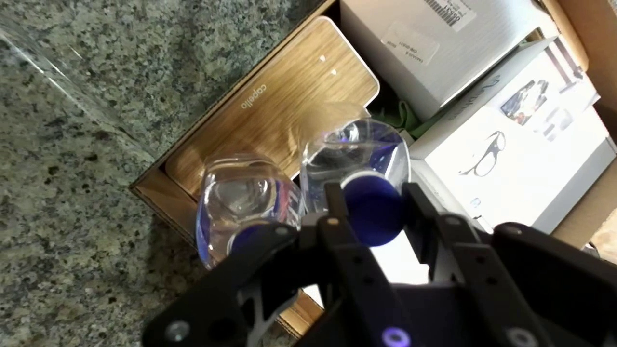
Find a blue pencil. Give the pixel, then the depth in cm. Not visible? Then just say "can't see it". can't see it
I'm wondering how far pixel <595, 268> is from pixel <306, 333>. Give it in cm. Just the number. 8.5
